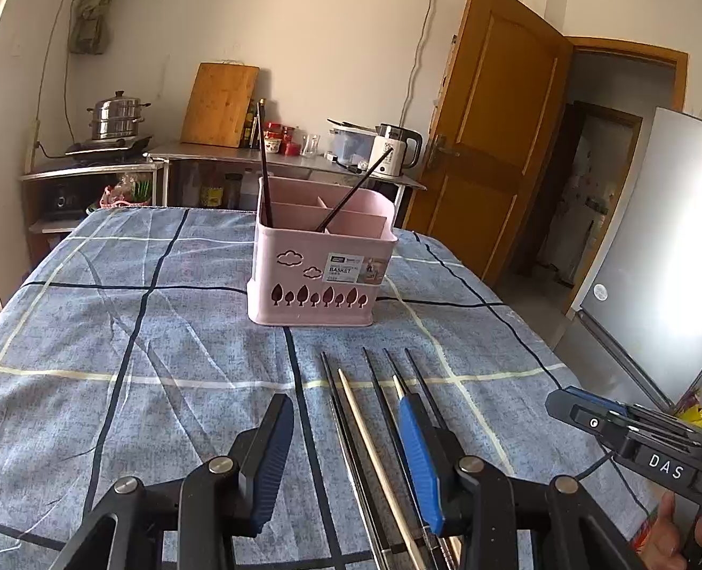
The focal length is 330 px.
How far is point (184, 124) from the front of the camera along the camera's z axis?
1330mm

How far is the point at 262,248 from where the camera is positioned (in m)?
0.31

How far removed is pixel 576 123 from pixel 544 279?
70.51 inches

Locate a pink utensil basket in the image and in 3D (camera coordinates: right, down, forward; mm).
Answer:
[320, 270], at (-31, -15, 336)

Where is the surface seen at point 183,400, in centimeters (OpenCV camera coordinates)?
(-13.5, 9.0, 22.8)

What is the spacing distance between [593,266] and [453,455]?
3012 mm

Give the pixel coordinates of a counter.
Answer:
(288, 158)

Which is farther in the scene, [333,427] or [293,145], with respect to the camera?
[293,145]

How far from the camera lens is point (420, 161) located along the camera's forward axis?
5.045 feet

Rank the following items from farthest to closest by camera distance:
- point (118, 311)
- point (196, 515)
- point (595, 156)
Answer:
point (595, 156)
point (118, 311)
point (196, 515)

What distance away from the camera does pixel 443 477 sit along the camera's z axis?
0.231 ft

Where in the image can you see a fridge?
(688, 243)

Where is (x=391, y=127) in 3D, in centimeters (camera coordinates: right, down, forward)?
(17.0, -67.7, 128.2)

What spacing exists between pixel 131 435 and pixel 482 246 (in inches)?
75.89

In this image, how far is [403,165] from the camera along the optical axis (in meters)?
1.37

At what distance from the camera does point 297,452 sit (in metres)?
0.22

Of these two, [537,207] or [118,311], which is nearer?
[118,311]

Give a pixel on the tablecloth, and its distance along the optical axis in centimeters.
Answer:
[112,371], 22.5 centimeters

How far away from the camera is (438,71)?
1562mm

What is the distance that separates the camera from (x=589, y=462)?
0.25 meters

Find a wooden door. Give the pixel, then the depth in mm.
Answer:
[491, 131], 1457 mm

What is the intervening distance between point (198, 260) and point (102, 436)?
287mm
